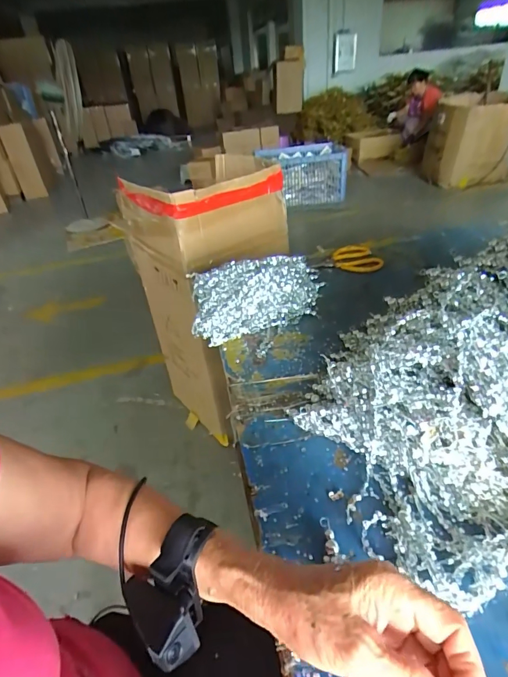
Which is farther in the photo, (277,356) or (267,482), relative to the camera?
(277,356)

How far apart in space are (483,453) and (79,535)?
14.27 inches

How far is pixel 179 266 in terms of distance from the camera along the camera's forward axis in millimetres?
993

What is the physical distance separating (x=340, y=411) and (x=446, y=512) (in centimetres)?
13.4

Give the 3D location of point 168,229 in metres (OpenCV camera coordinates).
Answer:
(-0.211, -0.270, 0.926)

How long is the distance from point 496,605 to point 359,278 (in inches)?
21.85

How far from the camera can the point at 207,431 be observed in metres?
1.347

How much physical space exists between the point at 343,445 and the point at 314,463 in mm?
39

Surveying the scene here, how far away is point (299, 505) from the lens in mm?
365

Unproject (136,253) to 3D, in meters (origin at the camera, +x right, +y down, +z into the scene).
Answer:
(-0.382, -0.277, 1.216)

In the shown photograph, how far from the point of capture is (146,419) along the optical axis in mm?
1511

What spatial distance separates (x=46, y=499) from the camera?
0.299m

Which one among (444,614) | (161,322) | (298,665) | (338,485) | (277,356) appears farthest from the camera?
(161,322)

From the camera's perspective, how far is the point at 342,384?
427 millimetres

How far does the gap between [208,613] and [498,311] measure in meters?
0.465

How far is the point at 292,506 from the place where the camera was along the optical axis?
1.198ft

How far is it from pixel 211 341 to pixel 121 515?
12.49 inches

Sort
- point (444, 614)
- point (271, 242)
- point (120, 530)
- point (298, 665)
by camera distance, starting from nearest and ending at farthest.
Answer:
point (444, 614) < point (298, 665) < point (120, 530) < point (271, 242)

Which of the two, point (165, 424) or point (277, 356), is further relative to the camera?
point (165, 424)

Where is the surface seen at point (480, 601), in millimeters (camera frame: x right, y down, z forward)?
(170, 197, 280)

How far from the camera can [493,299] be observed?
1.172 feet

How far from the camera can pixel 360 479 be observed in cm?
38.3
